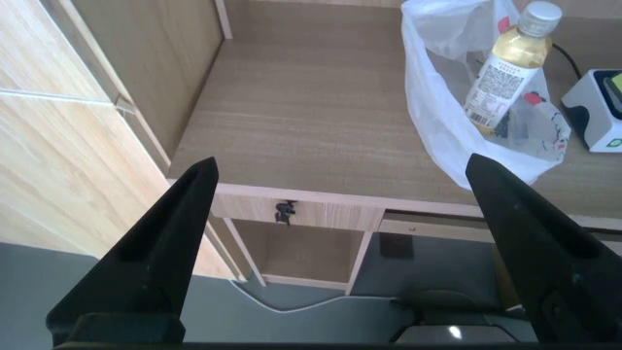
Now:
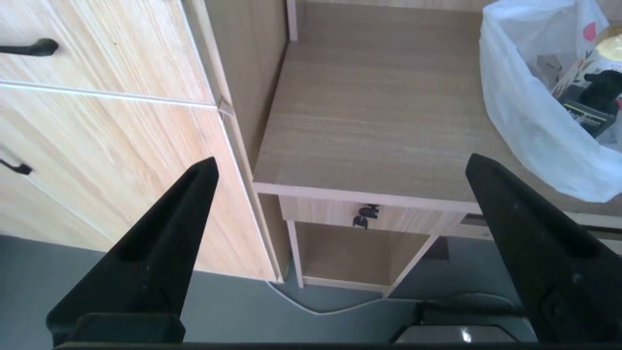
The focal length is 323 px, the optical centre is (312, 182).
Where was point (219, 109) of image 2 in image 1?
[116, 106]
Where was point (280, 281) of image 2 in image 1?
[242, 279]
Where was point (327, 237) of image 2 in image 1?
[288, 235]
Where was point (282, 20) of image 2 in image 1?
[212, 19]
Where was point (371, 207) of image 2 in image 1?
[287, 203]
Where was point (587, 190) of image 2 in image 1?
hidden
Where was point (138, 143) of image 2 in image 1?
[54, 141]
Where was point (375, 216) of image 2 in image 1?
[293, 211]
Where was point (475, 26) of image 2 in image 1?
hidden
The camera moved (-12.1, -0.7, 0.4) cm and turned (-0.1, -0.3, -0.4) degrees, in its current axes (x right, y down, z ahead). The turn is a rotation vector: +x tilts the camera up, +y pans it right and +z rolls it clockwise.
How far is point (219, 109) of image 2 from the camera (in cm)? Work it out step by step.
Same point in image 1: (116, 106)
Lens distortion: small
With the camera's turn undone = (116, 106) rotated by (0.1, 0.3, 0.4) degrees = (119, 104)
Disparity in x = 119 - 219 = -100 px
Pixels from centre = 119 - 312 = -193 px
Depth = (focal length * move right - pixels from centre * move ahead) / disparity = (323 * (-12.1) - (-193) * 0.4) / (-100) = (-3908.3 - (-77.2)) / (-100) = -3831.1 / (-100) = 38.3 cm
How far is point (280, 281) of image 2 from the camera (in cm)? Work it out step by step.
Same point in image 1: (242, 279)
Lens distortion: small
With the camera's turn undone = (242, 279) rotated by (0.1, 0.3, 0.4) degrees = (243, 278)
Disparity in x = 243 - 280 = -37 px
Pixels from centre = 243 - 312 = -69 px
Depth = (focal length * move right - pixels from centre * move ahead) / disparity = (323 * (-12.1) - (-69) * 0.4) / (-37) = (-3908.3 - (-27.6)) / (-37) = -3880.7 / (-37) = 104.9 cm
